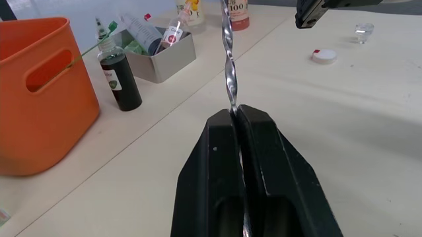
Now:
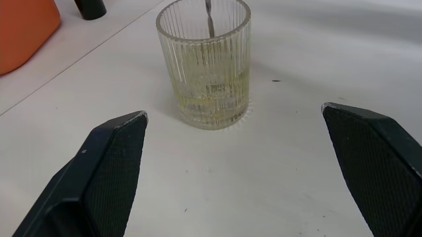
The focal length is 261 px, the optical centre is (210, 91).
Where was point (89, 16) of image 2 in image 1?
[126, 108]
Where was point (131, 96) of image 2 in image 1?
[160, 210]
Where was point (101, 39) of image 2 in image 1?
[135, 134]
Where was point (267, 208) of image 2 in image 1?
out of view
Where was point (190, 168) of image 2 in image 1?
out of view
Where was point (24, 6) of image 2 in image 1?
[68, 106]
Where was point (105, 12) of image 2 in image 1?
[141, 103]
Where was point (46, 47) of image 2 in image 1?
[83, 141]
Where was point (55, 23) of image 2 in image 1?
[94, 115]
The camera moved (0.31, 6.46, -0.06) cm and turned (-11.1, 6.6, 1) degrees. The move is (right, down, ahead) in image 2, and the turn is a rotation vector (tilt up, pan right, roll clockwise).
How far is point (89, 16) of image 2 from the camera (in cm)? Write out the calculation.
In image 1: (126, 108)
Lens distortion: small
Corrected for the turn = (126, 108) rotated by (11.1, -6.6, -1) degrees = (91, 59)
Disparity in y = 59 − 16 = 43 px
Pixels from centre = 59 − 91 = -32 px
Depth = (focal length × move down − pixels from centre × move ahead) ÷ disparity = (261 × 6.46 − (-32) × (-0.06)) ÷ 43 = (1686.06 − 1.92) ÷ 43 = 1684.14 ÷ 43 = 39.2 cm
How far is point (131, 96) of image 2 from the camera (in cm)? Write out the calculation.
In image 1: (160, 210)
Lens distortion: small
Corrected for the turn = (160, 210) rotated by (11.1, -6.6, -1) degrees = (134, 157)
Disparity in y = 157 − 96 = 61 px
Pixels from centre = 157 − 91 = 66 px
Depth = (focal length × move down − pixels from centre × move ahead) ÷ disparity = (261 × 6.46 − 66 × (-0.06)) ÷ 61 = (1686.06 − (-3.96)) ÷ 61 = 1690.02 ÷ 61 = 27.7 cm
